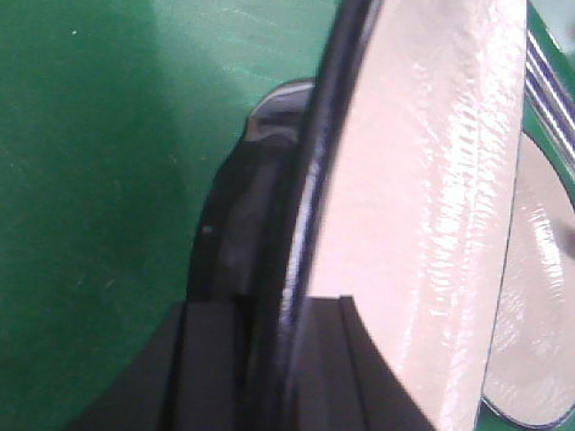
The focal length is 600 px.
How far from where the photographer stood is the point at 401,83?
180mm

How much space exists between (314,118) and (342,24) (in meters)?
0.02

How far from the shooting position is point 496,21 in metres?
0.21

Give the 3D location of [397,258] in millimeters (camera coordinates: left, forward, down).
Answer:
(-37, 205, 15)

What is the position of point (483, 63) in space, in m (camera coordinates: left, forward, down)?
(-0.069, 0.214, -0.053)

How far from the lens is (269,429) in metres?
0.08

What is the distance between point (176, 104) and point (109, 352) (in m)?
0.14

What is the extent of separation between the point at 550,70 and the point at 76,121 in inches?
20.15

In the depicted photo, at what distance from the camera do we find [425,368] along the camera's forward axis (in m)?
0.22

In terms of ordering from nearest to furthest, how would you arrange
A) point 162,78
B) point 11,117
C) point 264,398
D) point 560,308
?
point 264,398
point 11,117
point 162,78
point 560,308

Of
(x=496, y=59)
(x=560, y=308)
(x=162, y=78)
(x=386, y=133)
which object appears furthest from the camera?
(x=560, y=308)

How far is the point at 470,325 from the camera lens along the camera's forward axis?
9.20 inches

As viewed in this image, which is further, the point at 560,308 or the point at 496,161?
the point at 560,308

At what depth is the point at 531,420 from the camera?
45.6 cm

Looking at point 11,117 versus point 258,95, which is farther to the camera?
point 258,95

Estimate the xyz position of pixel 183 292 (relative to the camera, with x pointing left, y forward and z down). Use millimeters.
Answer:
(57, 326, 42)

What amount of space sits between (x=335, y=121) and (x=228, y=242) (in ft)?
0.13

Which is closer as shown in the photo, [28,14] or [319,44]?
[28,14]

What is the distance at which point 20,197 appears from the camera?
0.914 ft

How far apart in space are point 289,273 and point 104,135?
249 mm

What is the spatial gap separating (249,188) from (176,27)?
0.26 m

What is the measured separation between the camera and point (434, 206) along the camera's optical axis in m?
0.22

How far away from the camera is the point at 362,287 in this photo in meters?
0.19
